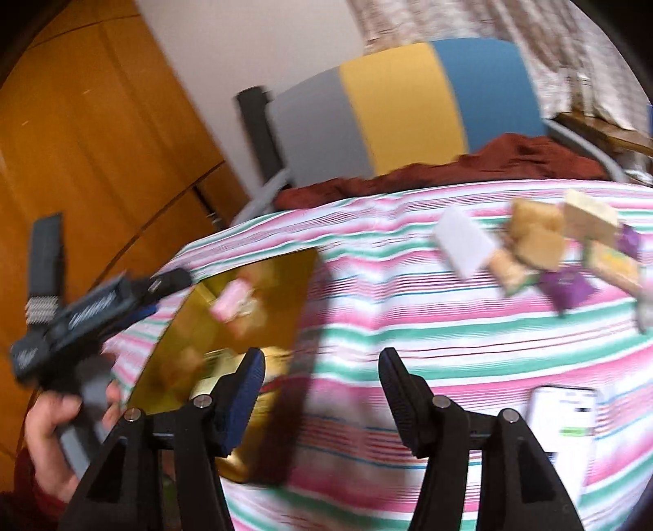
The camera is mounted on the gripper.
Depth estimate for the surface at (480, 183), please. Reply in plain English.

About 14.4 inches.

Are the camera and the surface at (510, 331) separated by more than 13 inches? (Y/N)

N

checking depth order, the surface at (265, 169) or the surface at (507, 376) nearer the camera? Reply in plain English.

The surface at (507, 376) is the nearer one.

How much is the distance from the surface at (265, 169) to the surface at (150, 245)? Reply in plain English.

26.1 inches

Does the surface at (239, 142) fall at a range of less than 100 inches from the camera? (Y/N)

Y

